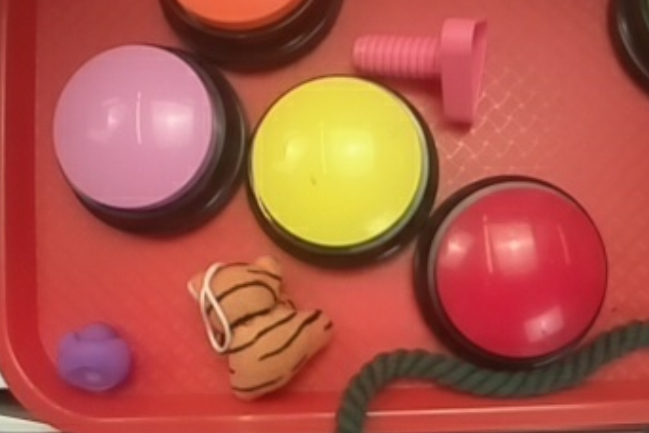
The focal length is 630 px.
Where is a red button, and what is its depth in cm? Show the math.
Location: (519, 265)
Endpoints: (512, 178), (512, 365)
Size in the image = 365 - 178 = 187 px
Physical size: about 8.0 cm
Distance from the camera = focal length * physical size / size in the image = 630 * 8.0 / 187 = 27.0 cm
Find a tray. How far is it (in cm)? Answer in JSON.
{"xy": [23, 118], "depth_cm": 29.4}
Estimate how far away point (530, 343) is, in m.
0.26
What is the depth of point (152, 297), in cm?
29.5
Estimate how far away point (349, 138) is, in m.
0.26
